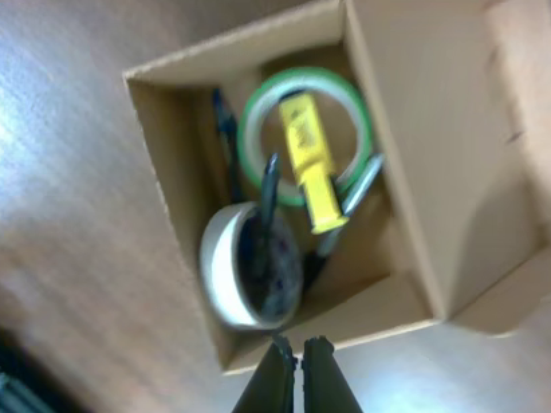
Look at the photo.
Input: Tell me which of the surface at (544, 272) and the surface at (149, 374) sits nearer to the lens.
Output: the surface at (544, 272)
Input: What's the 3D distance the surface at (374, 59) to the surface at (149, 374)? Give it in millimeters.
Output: about 325 mm
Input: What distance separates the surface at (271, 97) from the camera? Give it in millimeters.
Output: about 303 mm
